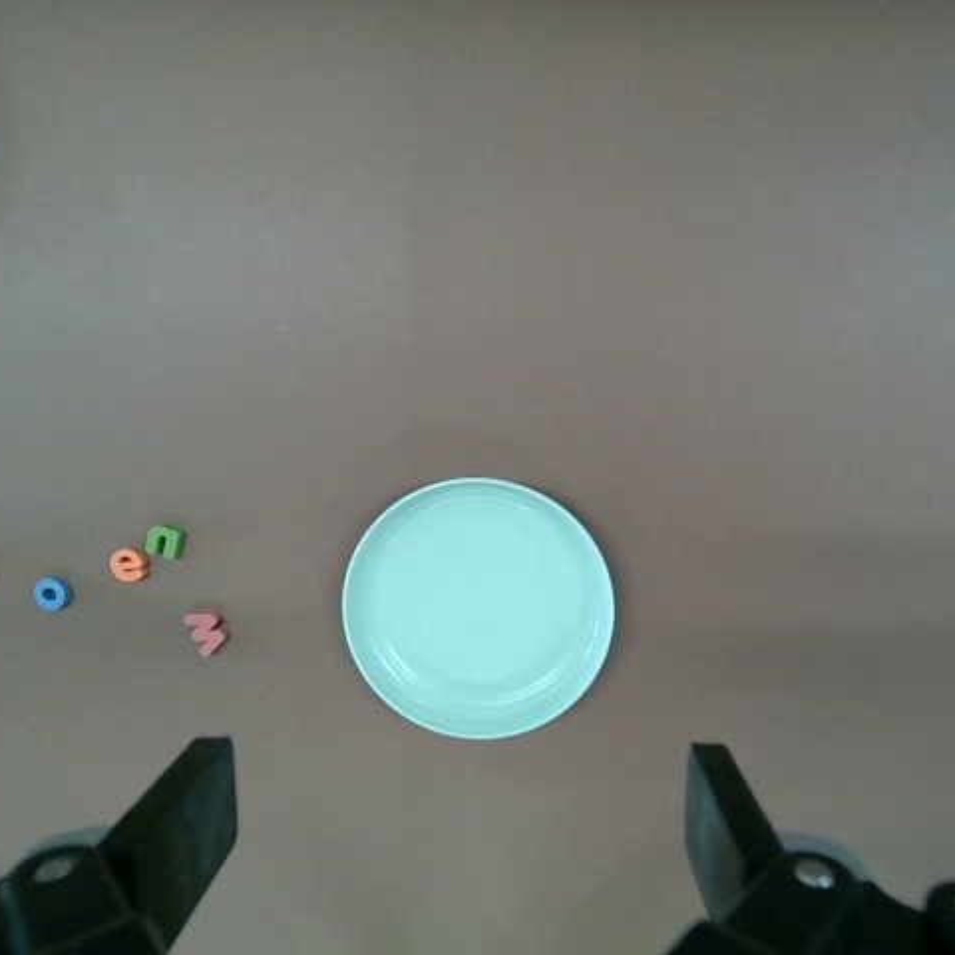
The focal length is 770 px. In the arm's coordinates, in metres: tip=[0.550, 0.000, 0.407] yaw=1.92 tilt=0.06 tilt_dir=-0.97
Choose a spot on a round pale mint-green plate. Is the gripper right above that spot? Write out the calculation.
Round pale mint-green plate: pixel (480, 595)
Going straight down, the gripper lands at: (528, 494)
Gap right in the picture ≈ -0.038 m
Gap up in the picture ≈ -0.080 m
Picture right, in the arm's axes = (cos(yaw), sin(yaw)) = (cos(1.92), sin(1.92)) = (-0.342, 0.940)
Picture up, in the arm's axes = (-sin(yaw), cos(yaw)) = (-0.940, -0.342)
Move = gap right × picture right + gap up × picture up = -0.038 × (-0.342, 0.940) + (-0.080) × (-0.940, -0.342) = (0.088, -0.008) m
Target = tip + move = (0.550, 0.000) + (0.088, -0.008) = (0.638, -0.008) m
Length of the move = √(0.088² + (-0.008)²) = 0.088 m
Lined up (within 0.02 m)? 0.088 ≥ 0.02, so no
